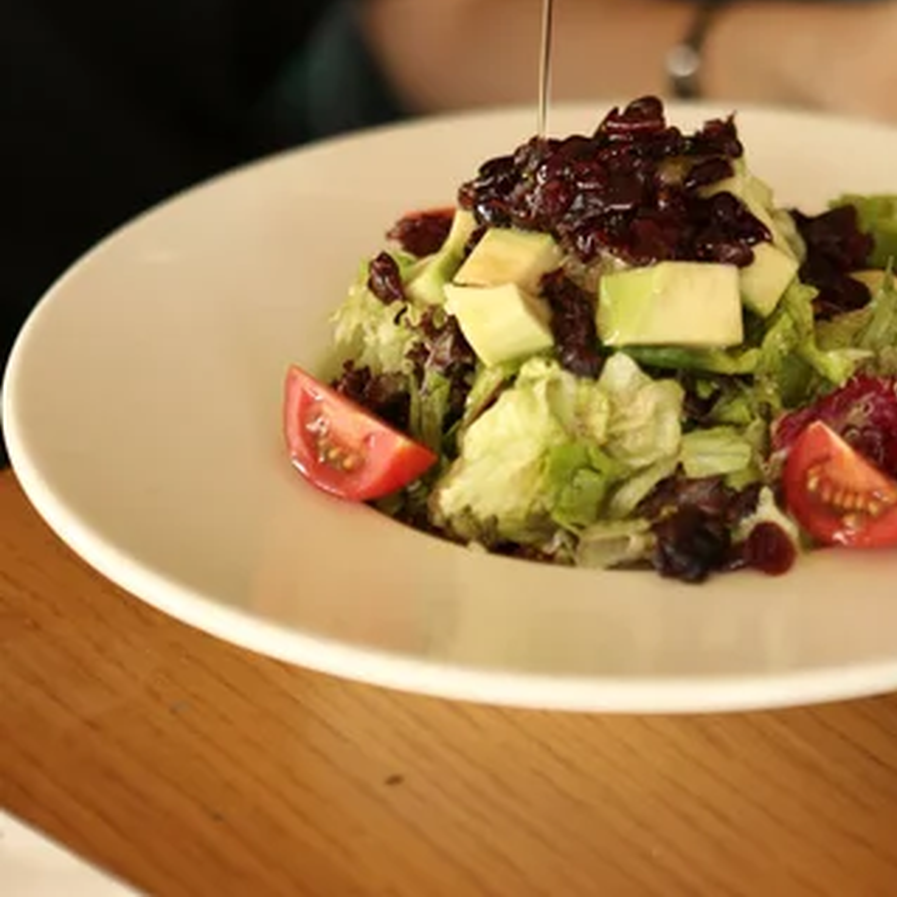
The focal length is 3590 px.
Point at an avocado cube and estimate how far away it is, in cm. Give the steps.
Position in the image: (670, 305)
Edge pixels: (597, 307), (740, 305)
Apparent span = √((740 − 597)² + (307 − 305)²) = 143 px
Physical span ≈ 3.2 cm
Distance = focal length × physical span ÷ apparent span = 3590 × 3.2 ÷ 143 = 80.3 cm
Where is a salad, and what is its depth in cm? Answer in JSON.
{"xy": [656, 364], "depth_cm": 80.1}
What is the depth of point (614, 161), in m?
0.821
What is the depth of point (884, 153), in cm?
95.6
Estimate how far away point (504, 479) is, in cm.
78.5
